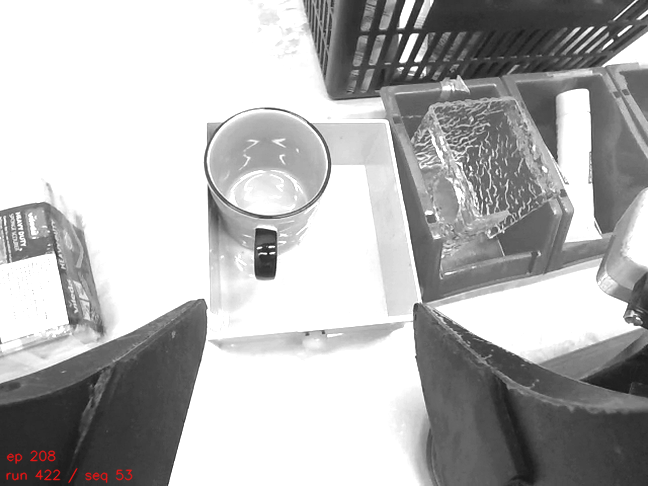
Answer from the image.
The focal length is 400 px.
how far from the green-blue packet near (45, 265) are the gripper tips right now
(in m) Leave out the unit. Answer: 0.209
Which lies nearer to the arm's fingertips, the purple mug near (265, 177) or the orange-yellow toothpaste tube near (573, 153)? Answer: purple mug
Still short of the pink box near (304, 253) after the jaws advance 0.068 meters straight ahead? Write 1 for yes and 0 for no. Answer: 1
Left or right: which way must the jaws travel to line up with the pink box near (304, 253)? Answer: left
